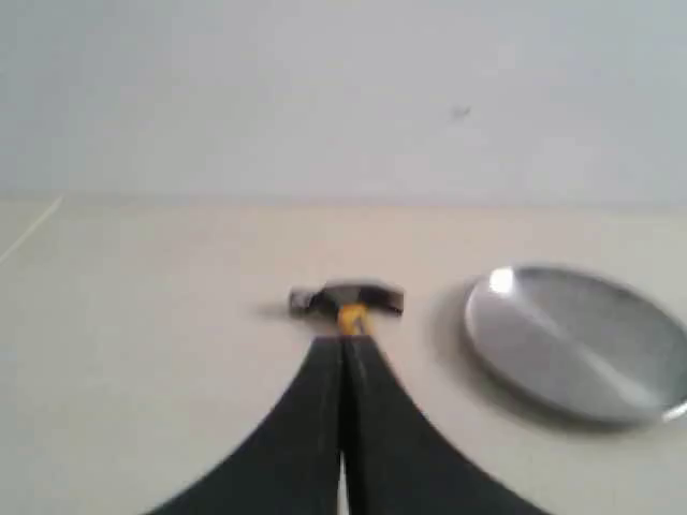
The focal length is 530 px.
How far is the plate at pixel [580, 340] displaced sideways from the gripper fingers? Reply in plain English.
Around 214 mm to the right.
What's the depth of the plate at pixel [580, 340] in this frame? Reply in plain English.
The plate at pixel [580, 340] sits about 482 mm away.
Q: how far are the fingertips from the hammer at pixel [347, 302]? Reply in plain English.
It's 374 mm.
